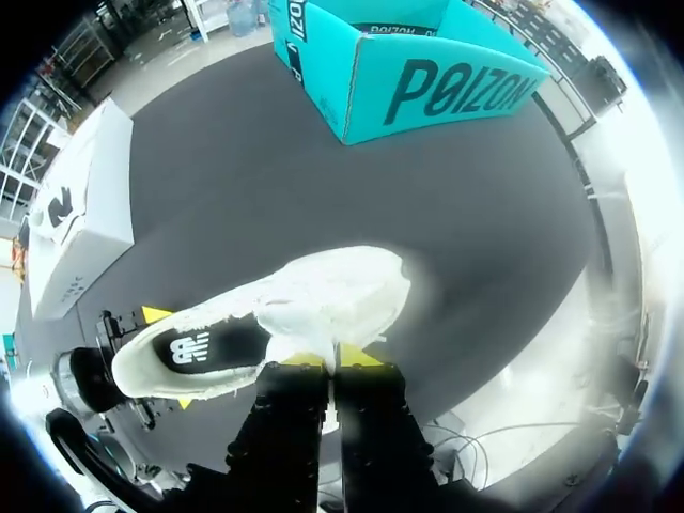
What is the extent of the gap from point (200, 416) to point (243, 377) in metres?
0.138

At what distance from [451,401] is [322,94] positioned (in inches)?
16.59

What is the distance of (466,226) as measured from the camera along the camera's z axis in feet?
0.823

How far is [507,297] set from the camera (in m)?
0.244

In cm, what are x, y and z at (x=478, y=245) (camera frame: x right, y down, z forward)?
(18.5, -1.8, 24.9)

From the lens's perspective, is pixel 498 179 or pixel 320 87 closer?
pixel 320 87

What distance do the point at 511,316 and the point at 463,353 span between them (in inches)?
3.83

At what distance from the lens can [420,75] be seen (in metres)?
0.155

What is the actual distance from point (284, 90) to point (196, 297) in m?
0.313

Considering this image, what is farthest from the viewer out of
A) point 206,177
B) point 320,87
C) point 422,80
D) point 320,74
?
point 206,177

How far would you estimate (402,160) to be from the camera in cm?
25.6

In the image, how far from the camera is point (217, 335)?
18.9cm

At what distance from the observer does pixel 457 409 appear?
0.929 m

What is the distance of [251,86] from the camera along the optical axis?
0.865ft

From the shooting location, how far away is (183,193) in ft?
0.787

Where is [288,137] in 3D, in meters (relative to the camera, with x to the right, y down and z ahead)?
(-0.059, -0.155, 0.253)

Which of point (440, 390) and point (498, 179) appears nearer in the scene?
point (440, 390)
